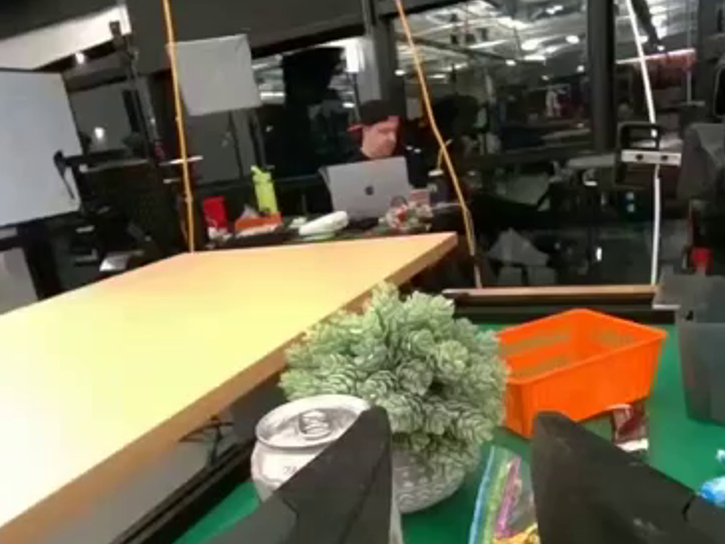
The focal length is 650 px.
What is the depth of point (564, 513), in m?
0.090
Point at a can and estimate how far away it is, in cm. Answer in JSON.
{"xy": [305, 423], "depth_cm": 30.3}
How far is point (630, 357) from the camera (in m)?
0.518
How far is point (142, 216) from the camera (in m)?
2.424
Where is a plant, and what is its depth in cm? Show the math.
Pixel: (399, 353)
Endpoints: (320, 323), (500, 416)
Size in the image = √((500 - 320)² + (416 - 323)²) = 203 px
True size ≈ 13.0 cm
Depth = focal length × true size / size in the image = 650 × 13.0 / 203 = 41.6 cm
